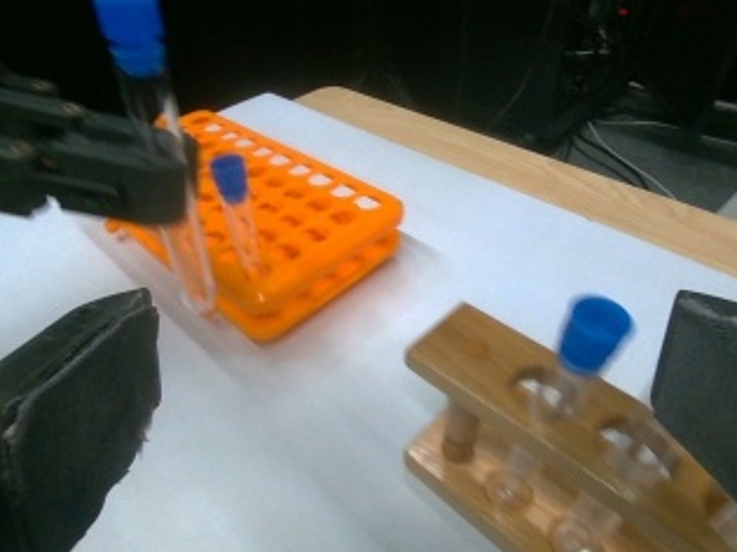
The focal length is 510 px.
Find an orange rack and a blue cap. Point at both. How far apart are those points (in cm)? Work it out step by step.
Orange rack: pixel (326, 218), depth ≈ 31.5 cm
Blue cap: pixel (600, 321), depth ≈ 13.6 cm
Gap in the image plane ≈ 9.6 cm
Depth gap = 31.5 - 13.6 = 17.9 cm
Straight-line distance = √(gap in the image plane² + depth gap²) = √(9.6² + 17.9²) = 20.3 cm
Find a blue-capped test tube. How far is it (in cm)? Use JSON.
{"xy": [228, 167], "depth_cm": 23.2}
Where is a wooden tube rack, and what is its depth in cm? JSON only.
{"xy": [471, 356], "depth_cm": 17.8}
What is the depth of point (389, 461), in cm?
24.2
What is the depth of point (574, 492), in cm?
20.9
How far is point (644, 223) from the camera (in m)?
0.396
